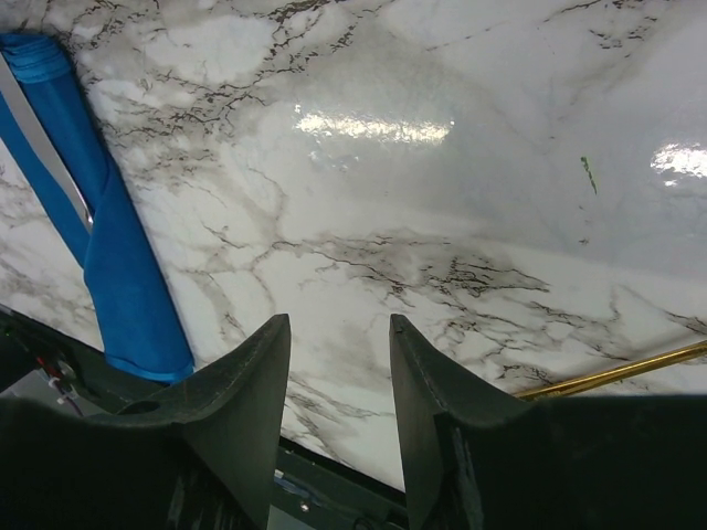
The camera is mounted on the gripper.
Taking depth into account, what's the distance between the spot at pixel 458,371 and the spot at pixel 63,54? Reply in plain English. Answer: Roughly 25.2 centimeters in a straight line.
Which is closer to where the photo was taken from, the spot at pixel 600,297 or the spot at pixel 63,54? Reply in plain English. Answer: The spot at pixel 600,297 is nearer the lens.
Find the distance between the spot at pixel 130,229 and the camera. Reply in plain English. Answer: Looks like 27.1 centimeters.
